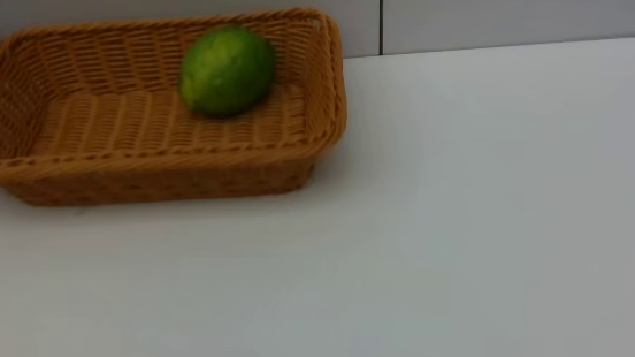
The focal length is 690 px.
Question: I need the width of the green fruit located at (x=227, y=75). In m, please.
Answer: About 0.08 meters.

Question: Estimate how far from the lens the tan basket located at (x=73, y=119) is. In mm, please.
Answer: I'd say 628 millimeters.

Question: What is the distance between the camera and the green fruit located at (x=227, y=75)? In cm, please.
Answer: Somewhere near 57 centimeters.

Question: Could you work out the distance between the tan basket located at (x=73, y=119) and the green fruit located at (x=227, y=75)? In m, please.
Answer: About 0.16 meters apart.

